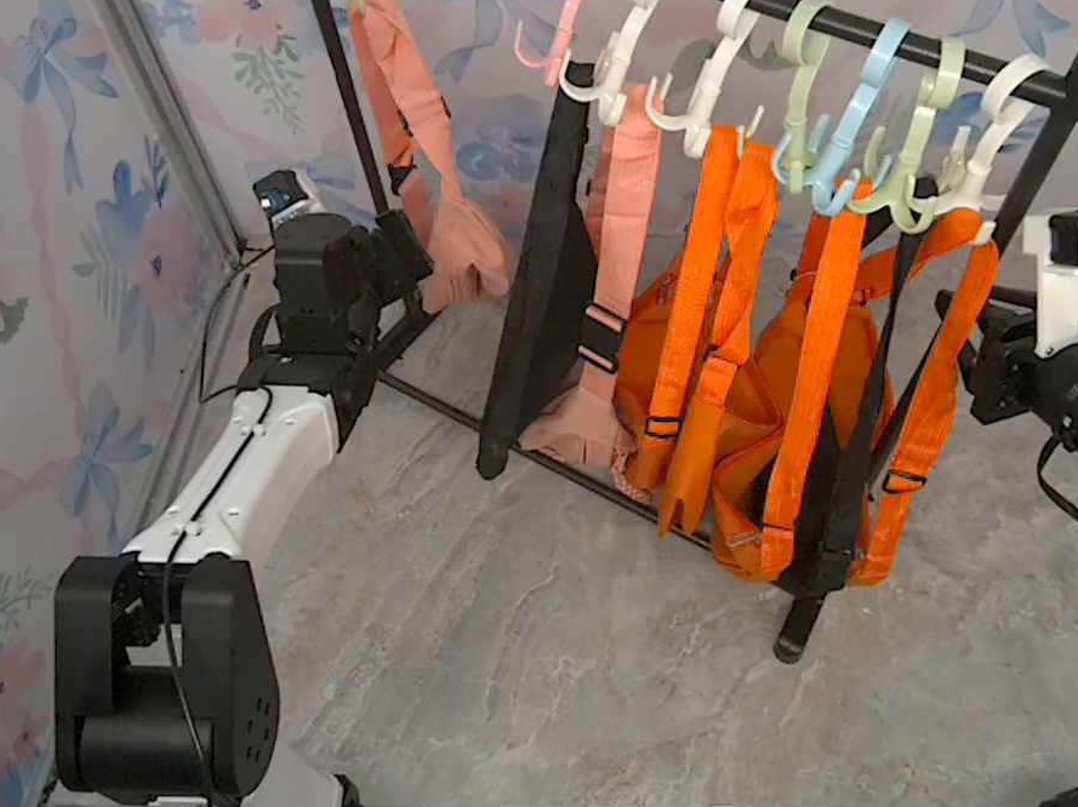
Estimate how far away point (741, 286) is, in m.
0.686
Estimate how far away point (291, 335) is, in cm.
68.3
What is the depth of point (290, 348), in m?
0.688
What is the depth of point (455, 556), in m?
0.952
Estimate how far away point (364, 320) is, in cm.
73.2
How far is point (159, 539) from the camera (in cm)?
48.3
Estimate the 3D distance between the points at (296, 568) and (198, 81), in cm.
58.6
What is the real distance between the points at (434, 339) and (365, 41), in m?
0.432
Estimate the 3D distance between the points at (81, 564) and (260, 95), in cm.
76.9
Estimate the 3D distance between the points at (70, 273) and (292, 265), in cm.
41.5
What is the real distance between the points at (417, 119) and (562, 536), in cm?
45.2
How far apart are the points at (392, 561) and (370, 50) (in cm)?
51.2
